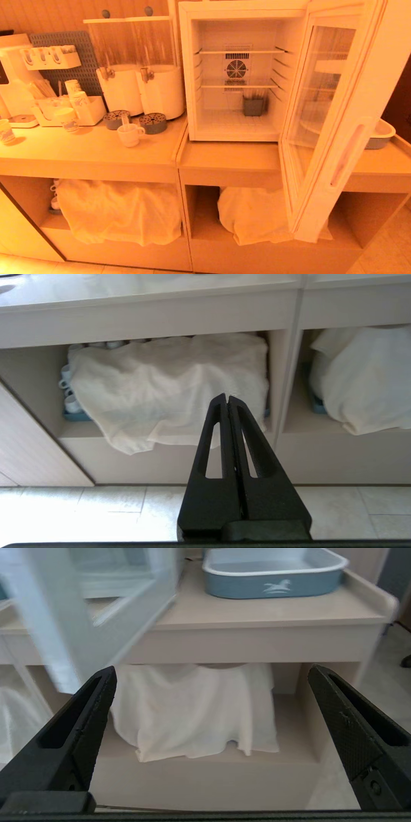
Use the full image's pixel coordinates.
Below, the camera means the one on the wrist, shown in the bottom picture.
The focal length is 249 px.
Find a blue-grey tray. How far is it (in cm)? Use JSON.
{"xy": [272, 576], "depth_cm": 55.6}
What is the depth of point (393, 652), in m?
1.85
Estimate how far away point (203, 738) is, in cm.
81.4
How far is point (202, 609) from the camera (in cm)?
56.3
